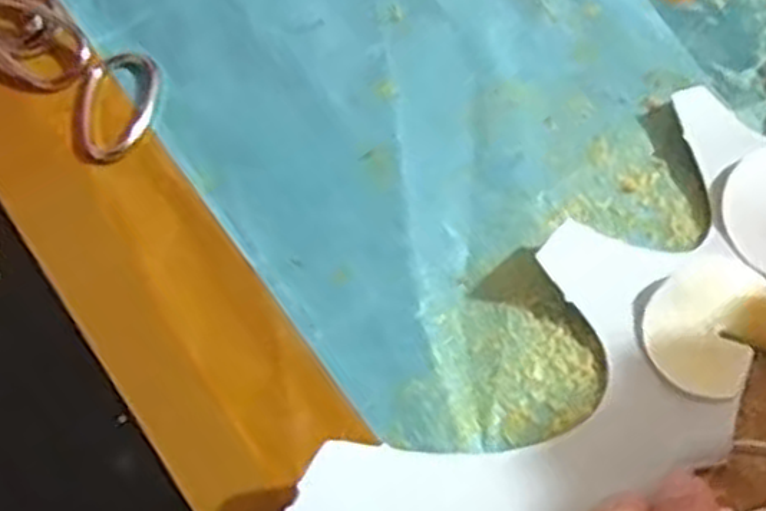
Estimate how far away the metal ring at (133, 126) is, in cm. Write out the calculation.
Edges: (116, 54), (116, 160)
True size ≈ 2.8 cm
Apparent size = 160 - 54 = 106 px
Focal length ≈ 1020 px
Distance = focal length · true size / apparent size = 1020 · 2.8 / 106 = 26.9 cm
